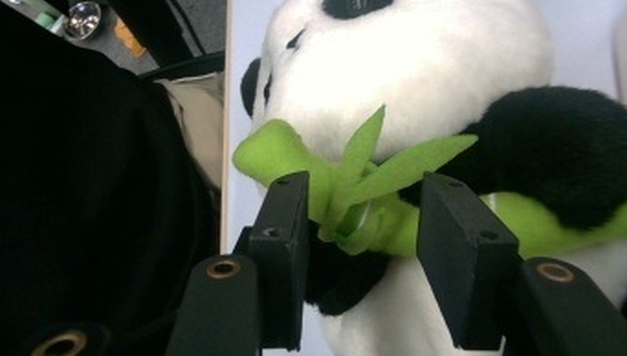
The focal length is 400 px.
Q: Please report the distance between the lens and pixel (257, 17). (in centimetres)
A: It's about 28.4 centimetres away.
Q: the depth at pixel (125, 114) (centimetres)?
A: Roughly 35.0 centimetres from the viewpoint.
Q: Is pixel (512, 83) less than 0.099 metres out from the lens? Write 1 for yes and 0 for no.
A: 0
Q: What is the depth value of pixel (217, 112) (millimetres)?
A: 379 millimetres, roughly.
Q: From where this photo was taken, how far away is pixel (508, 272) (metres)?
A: It's roughly 0.071 metres from the lens.
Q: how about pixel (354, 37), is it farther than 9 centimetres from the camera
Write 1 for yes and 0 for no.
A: 1
